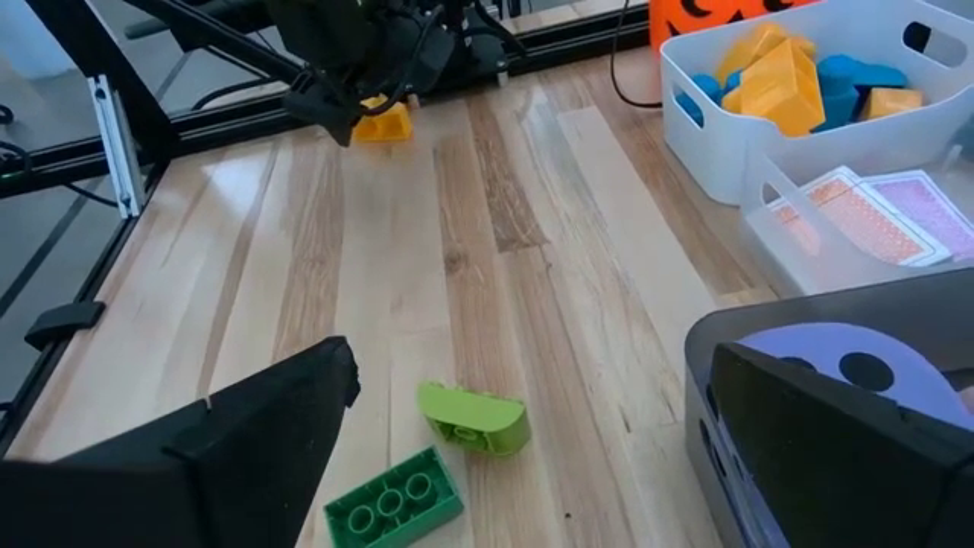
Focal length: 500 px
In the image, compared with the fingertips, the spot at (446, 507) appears lower.
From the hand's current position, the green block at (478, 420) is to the left.
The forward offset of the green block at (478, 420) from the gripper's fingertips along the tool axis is 12.4 centimeters.
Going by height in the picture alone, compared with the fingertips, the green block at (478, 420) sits lower.
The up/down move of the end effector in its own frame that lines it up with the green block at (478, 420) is 10.8 centimeters down.
